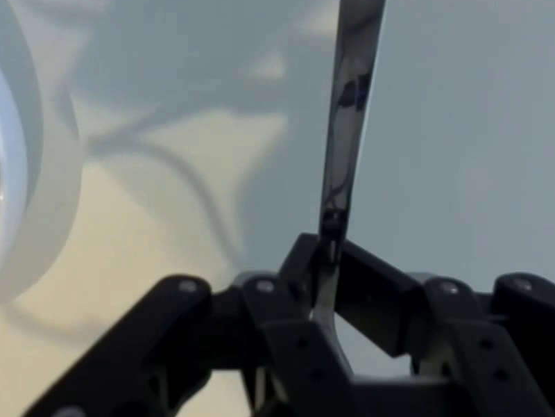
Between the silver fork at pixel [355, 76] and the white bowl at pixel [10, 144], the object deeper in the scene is the white bowl.
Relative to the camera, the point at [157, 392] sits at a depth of 9 centimetres.
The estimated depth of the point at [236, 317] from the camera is 11 centimetres.
